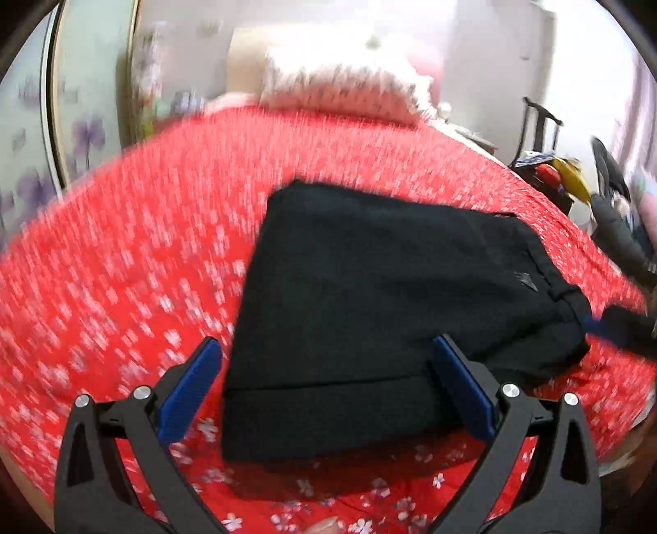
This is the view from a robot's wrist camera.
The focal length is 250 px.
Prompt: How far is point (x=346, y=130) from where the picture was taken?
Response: Around 75.2 centimeters.

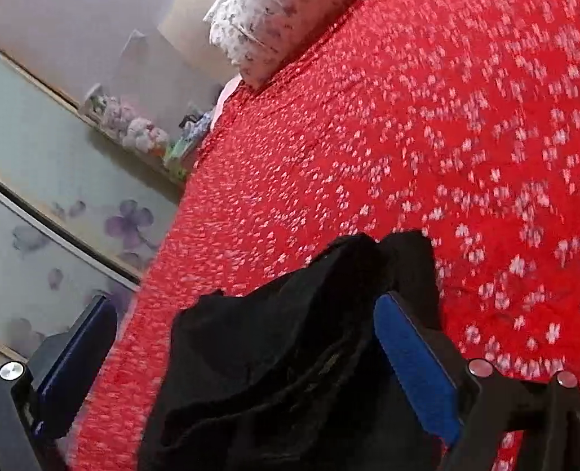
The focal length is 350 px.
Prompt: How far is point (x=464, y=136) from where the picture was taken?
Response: Around 28.6 centimeters.

